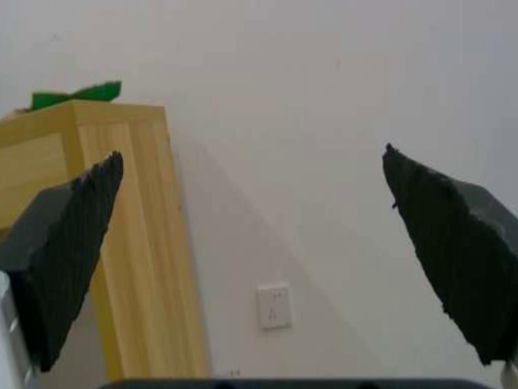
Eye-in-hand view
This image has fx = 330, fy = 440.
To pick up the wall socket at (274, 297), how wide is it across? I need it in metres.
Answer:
0.085m
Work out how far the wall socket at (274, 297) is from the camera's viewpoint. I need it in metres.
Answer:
0.867m
